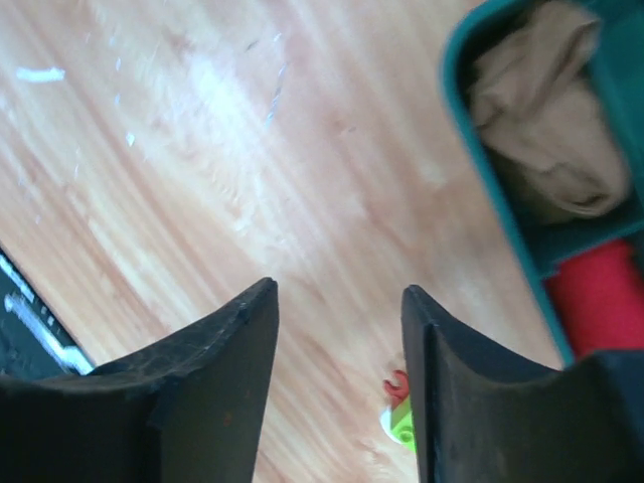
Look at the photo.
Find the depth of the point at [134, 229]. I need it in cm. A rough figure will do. 31 cm
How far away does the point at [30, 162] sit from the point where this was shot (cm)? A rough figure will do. 32 cm
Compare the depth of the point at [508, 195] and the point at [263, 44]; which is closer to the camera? the point at [508, 195]
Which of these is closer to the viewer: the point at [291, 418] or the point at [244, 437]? the point at [244, 437]
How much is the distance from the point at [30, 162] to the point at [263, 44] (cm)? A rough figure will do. 19 cm
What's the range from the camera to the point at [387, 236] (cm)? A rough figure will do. 28 cm
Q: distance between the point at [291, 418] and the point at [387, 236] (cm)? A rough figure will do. 16 cm
